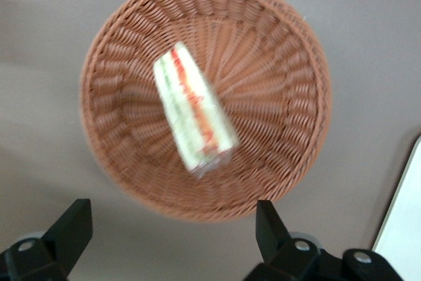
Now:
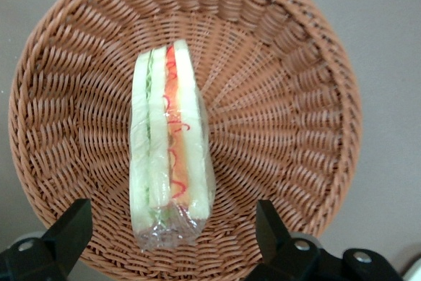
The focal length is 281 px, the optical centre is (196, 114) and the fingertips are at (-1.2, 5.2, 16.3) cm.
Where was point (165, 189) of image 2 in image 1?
[200, 139]
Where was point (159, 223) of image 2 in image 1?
[203, 160]
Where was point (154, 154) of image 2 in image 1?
[186, 121]
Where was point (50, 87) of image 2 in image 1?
[104, 106]
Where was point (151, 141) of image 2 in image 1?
[181, 115]
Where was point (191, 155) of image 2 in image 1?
[210, 113]
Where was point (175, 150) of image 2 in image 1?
[199, 114]
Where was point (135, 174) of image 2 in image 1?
[179, 137]
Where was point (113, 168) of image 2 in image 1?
[164, 147]
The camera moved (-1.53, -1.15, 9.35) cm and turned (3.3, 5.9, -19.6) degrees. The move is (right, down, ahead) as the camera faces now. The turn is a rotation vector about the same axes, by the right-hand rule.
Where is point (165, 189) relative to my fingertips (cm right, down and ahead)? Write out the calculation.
Same point in image 1: (200, 139)
Lens distortion: small
With the camera's turn undone = (200, 139) rotated by (-3.3, -5.9, 19.6) degrees = (160, 150)
Parallax in y = 150 - 189 = -39 px
Pixels from centre = 150 - 114 = 36 px
Depth = (focal length * move down - pixels from centre * move ahead) / parallax = (281 * (-1.15) - 36 * 9.35) / (-39) = (-323.15 - 336.6) / (-39) = -659.75 / (-39) = 16.9 cm
Right of the camera = (x - centre x) * depth / focal length = (165 - 196) * 16.9 / 281 = -1.9 cm
Down from the camera = (y - centre y) * depth / focal length = (189 - 114) * 16.9 / 281 = 4.5 cm
From the fingertips = (right, down, depth) - fingertips = (-1.9, 4.5, 16.9) - (-1.2, 5.2, 16.3) = (-0.7, -0.7, 0.6) cm
Between the fingers? maybe
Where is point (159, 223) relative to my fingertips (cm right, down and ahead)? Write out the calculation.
Same point in image 1: (203, 160)
Lens distortion: small
With the camera's turn undone = (203, 160) rotated by (-3.3, -5.9, 19.6) degrees = (156, 172)
Parallax in y = 172 - 223 = -51 px
Pixels from centre = 172 - 114 = 58 px
Depth = (focal length * move down - pixels from centre * move ahead) / parallax = (281 * (-1.15) - 58 * 9.35) / (-51) = (-323.15 - 542.3) / (-51) = -865.45 / (-51) = 17.0 cm
Right of the camera = (x - centre x) * depth / focal length = (159 - 196) * 17.0 / 281 = -2.2 cm
Down from the camera = (y - centre y) * depth / focal length = (223 - 114) * 17.0 / 281 = 6.6 cm
From the fingertips = (right, down, depth) - fingertips = (-2.2, 6.6, 17.0) - (-1.2, 5.2, 16.3) = (-1.0, 1.4, 0.7) cm
Between the fingers? maybe
